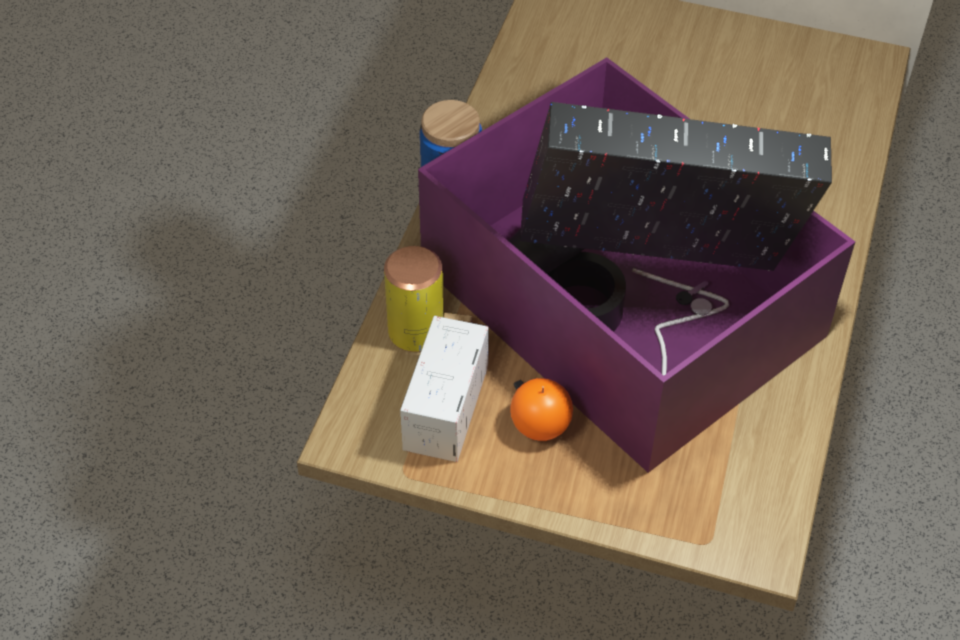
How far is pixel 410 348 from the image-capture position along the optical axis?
1778 mm

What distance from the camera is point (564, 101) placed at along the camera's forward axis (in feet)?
6.07

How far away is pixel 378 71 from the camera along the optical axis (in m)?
3.00

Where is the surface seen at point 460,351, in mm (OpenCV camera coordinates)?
(-22, 35, 1689)

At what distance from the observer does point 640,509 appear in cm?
165.3

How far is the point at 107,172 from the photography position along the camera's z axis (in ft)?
9.25

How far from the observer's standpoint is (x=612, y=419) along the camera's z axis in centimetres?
168.3

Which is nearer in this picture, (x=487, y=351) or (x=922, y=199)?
(x=487, y=351)

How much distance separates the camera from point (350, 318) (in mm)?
2604

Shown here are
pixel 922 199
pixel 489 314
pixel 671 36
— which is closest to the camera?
pixel 489 314

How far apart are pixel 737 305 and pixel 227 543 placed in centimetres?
92.9

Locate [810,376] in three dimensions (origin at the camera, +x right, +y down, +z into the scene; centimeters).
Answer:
(38.7, 6.6, 176.9)

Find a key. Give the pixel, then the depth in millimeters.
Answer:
(688, 295), 1831 millimeters

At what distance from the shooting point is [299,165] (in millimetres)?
2835

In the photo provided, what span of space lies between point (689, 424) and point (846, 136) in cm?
56.3

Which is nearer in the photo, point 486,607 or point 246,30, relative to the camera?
point 486,607

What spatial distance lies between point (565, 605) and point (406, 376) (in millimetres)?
649

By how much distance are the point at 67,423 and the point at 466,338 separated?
101.7 cm
